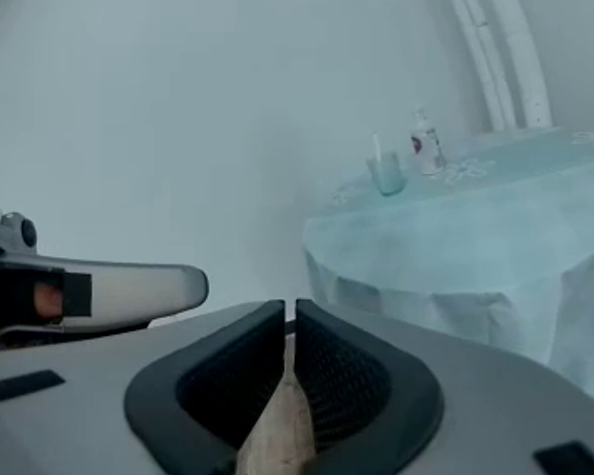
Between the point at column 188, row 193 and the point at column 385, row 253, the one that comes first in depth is the point at column 385, row 253.
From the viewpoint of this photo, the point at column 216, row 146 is 100.7 centimetres away.
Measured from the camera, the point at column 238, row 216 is 113.2 centimetres away.
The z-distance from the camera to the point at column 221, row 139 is 99.6 centimetres.
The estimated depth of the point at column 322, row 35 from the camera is 84.0 centimetres.
